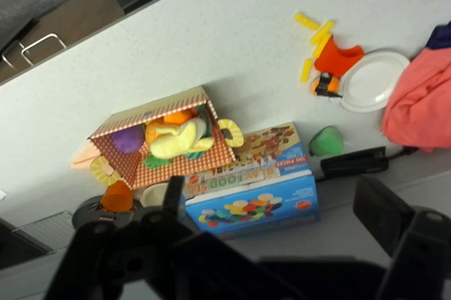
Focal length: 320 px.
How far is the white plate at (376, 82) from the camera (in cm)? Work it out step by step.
Physical size: about 14.4 cm
Opposite edges: (352, 111), (386, 50)
Size in pixels = sqrt((386 - 352)^2 + (111 - 50)^2) = 70 px
Distance = focal length * physical size / size in pixels = 320 * 14.4 / 70 = 65.8 cm
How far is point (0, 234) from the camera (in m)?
1.049
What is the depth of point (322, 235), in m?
0.798
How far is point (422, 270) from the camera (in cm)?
8.2
